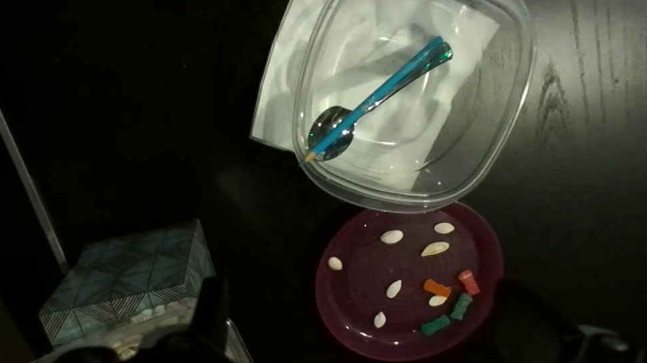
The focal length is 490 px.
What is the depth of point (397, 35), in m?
0.409
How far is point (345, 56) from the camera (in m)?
0.416
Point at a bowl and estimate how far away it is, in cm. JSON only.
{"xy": [417, 159], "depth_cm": 45.1}
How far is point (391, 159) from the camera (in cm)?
44.8
